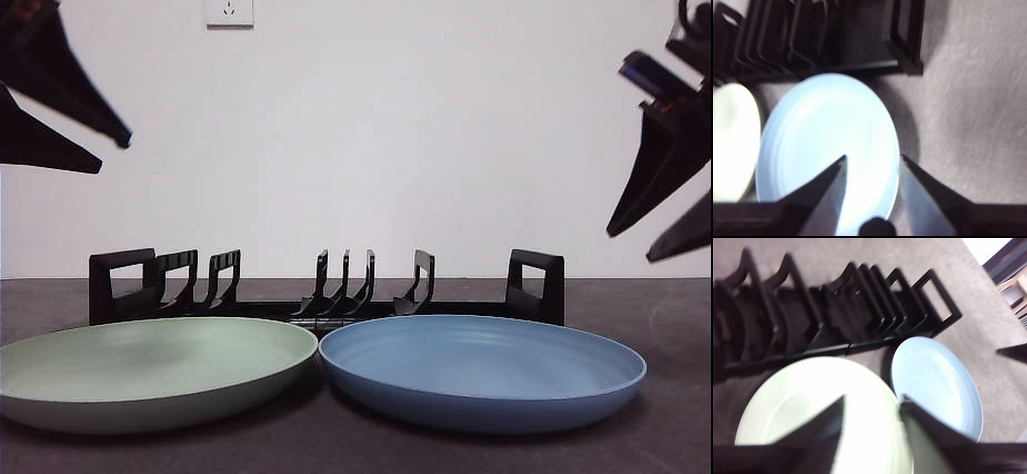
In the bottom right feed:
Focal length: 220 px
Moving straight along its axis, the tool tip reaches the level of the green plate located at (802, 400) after 0.113 m.
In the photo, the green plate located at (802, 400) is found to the left of the gripper.
